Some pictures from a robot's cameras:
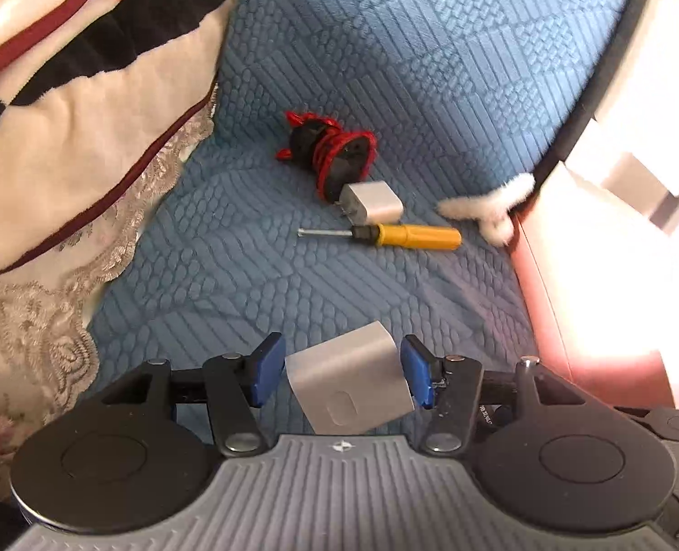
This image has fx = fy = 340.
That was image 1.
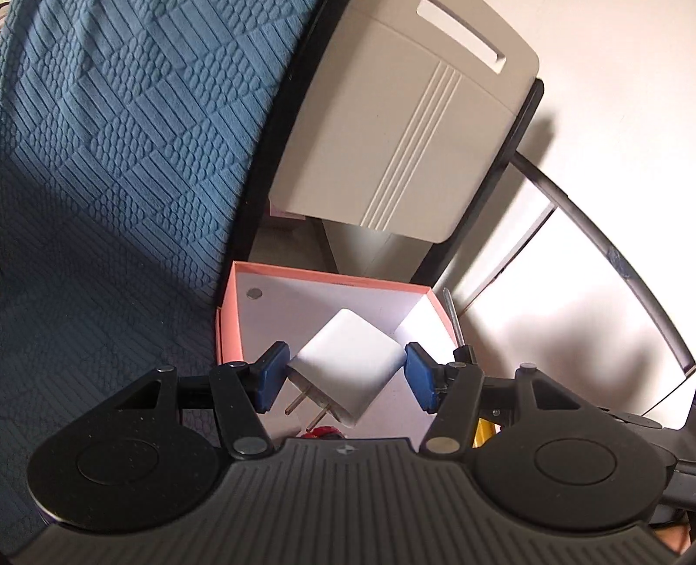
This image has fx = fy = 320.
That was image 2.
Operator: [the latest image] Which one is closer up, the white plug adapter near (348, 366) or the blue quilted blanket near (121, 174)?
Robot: the white plug adapter
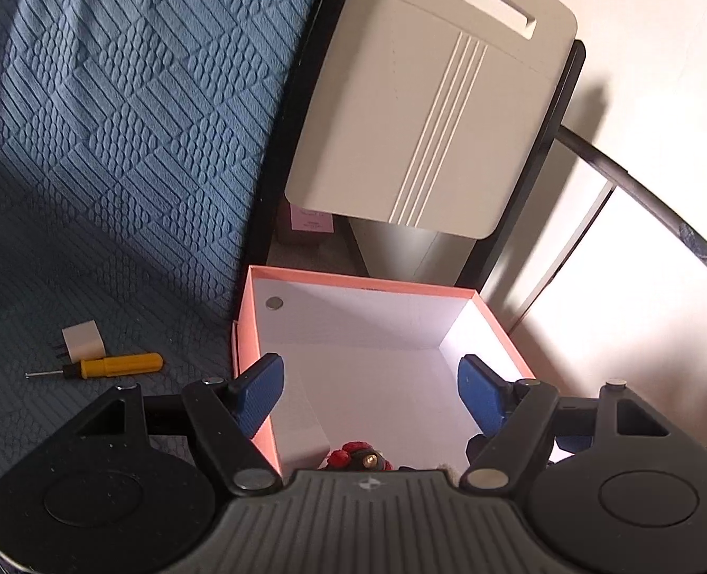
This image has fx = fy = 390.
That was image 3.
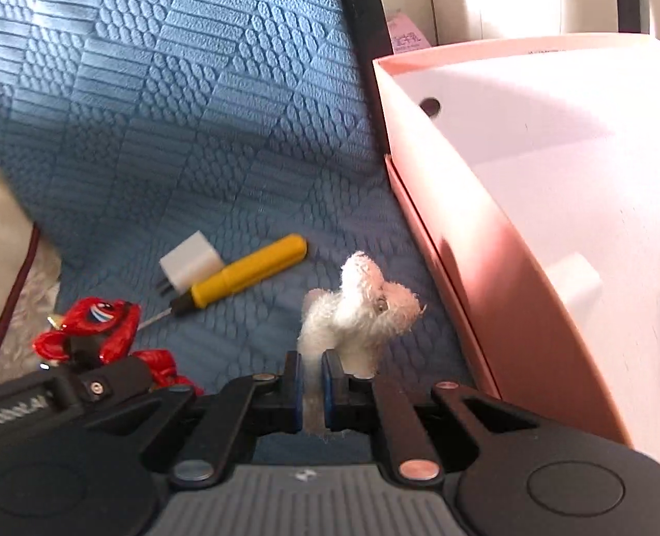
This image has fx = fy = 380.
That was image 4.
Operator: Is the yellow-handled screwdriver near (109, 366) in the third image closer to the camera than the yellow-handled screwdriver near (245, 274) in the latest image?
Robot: no
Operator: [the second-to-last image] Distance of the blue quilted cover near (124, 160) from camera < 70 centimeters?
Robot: yes
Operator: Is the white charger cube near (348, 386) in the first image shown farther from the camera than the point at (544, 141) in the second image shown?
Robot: no
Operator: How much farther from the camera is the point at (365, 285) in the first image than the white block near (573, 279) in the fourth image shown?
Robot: 9.7 centimeters
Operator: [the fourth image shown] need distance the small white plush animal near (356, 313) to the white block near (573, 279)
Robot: 12.0 centimeters
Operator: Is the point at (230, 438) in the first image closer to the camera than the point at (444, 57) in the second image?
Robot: yes
